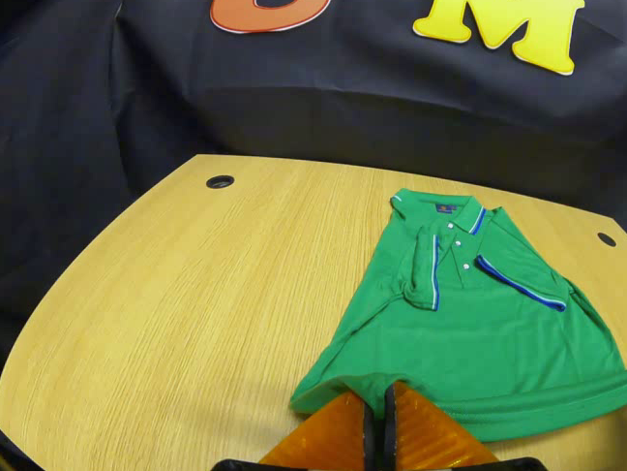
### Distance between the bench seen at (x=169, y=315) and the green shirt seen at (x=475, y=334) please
around 33.4cm

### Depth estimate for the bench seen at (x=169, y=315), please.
around 31.0cm

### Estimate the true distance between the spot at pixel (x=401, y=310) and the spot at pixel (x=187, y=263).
around 27.3cm

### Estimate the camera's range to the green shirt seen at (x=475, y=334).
around 27.4cm

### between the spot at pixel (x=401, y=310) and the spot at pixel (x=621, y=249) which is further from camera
the spot at pixel (x=621, y=249)

